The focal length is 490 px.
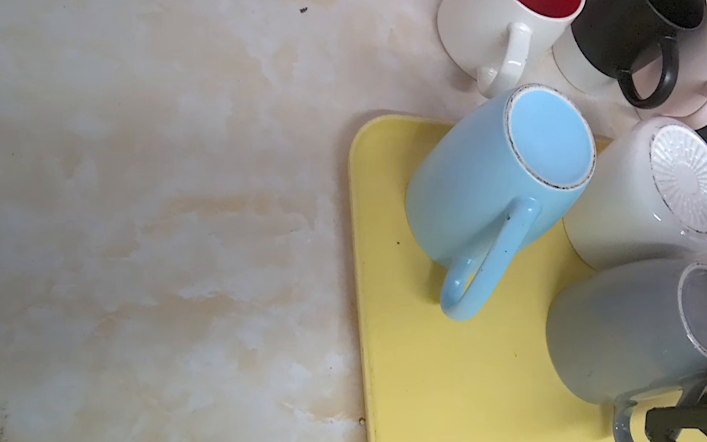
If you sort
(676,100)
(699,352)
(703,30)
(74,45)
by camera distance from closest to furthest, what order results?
1. (699,352)
2. (74,45)
3. (703,30)
4. (676,100)

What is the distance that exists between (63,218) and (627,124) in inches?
16.11

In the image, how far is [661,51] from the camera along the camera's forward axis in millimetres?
319

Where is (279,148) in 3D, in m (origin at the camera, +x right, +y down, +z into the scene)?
(-0.038, -0.040, 0.310)

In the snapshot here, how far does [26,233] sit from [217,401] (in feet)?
0.357

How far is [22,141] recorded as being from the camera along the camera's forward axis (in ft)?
0.922

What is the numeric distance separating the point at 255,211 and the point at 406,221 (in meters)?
0.087

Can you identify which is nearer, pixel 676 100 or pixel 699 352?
pixel 699 352

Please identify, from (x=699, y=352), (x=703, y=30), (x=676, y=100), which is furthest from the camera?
(x=676, y=100)

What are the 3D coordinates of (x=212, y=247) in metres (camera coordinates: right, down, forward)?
(-0.068, 0.012, 0.284)

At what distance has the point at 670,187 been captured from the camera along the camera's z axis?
10.34 inches

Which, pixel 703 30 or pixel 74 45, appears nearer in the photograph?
pixel 74 45

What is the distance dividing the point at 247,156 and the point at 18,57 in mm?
108

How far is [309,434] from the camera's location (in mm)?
264

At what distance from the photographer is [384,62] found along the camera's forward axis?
0.351 metres

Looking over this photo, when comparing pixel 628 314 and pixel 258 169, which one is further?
pixel 258 169

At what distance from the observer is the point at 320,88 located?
1.086ft

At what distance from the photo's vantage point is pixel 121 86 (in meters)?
0.301

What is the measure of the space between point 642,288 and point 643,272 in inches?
0.46

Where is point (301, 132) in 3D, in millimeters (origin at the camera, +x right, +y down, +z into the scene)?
(-27, -50, 317)

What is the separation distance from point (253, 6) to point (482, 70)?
0.153 m

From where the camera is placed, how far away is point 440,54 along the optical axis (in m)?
0.368

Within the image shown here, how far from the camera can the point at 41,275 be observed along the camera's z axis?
26.5 centimetres
